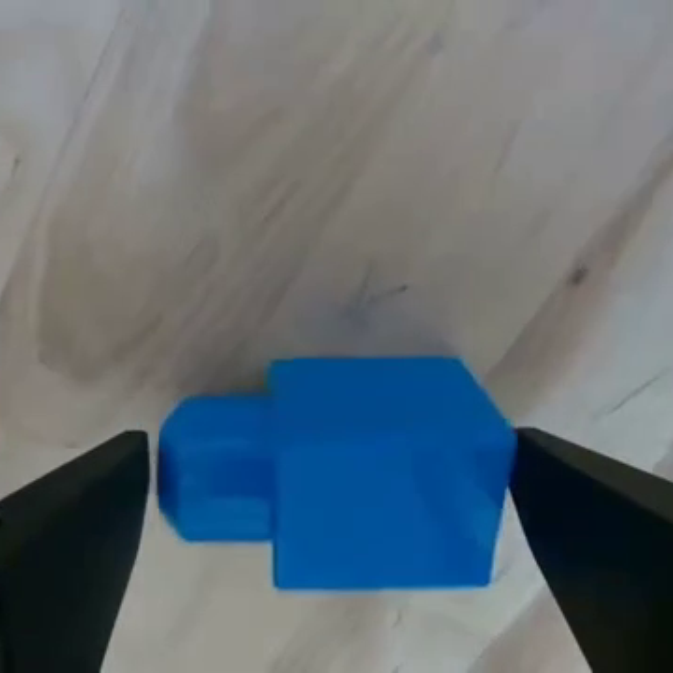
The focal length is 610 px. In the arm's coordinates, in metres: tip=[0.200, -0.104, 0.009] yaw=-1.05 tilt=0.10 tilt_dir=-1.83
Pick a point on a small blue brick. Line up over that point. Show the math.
Small blue brick: pixel (348, 466)
Going straight down, the gripper lands at: (324, 448)
Gap right in the image ≈ 0.002 m
Gap up in the image ≈ 0.004 m
Image right, in the arm's axes = (cos(yaw), sin(yaw)) = (cos(-1.05), sin(-1.05)) = (0.498, -0.867)
Image up, in the arm's axes = (-sin(yaw), cos(yaw)) = (0.867, 0.498)
Move = gap right × image right + gap up × image up = 0.002 × (0.498, -0.867) + 0.004 × (0.867, 0.498) = (0.004, 0.000) m
Goal = tip + move = (0.200, -0.104) + (0.004, 0.000) = (0.204, -0.104) m
Length of the move = √(0.004² + 0.000²) = 0.004 m
Lined up before the move (within 0.02 m)? 0.004 < 0.02, so yes
